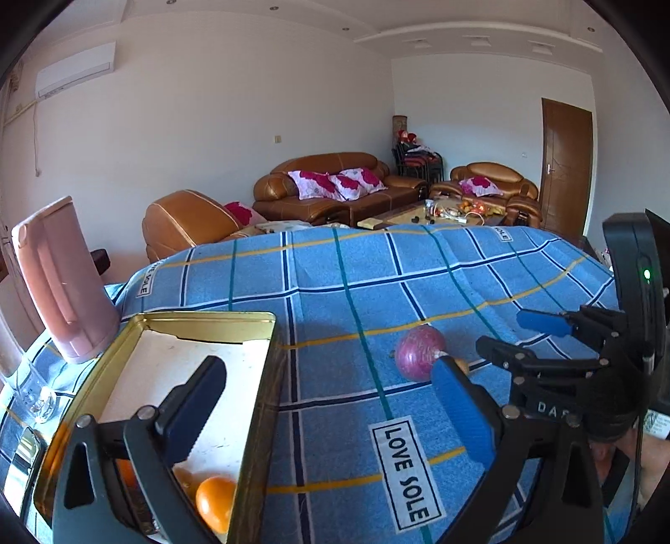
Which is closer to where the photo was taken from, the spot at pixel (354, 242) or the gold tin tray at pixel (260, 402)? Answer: gold tin tray at pixel (260, 402)
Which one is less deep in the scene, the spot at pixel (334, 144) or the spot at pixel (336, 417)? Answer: spot at pixel (336, 417)
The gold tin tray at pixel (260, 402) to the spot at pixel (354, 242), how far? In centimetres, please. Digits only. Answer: 26.4
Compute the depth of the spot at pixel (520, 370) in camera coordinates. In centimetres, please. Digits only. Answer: 11.5
